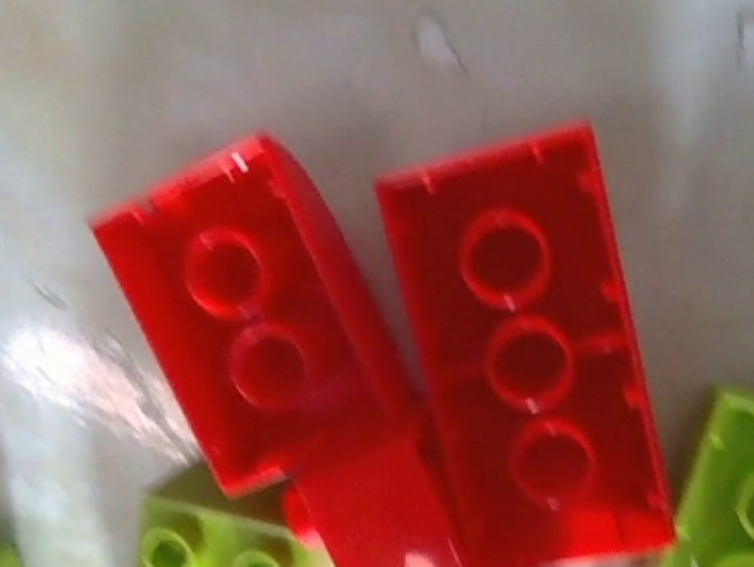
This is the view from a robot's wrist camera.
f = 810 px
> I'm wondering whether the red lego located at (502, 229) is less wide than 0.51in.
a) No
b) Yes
a
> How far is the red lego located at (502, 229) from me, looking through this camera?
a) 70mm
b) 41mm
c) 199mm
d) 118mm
d
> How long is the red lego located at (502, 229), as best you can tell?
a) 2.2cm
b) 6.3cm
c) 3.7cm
b
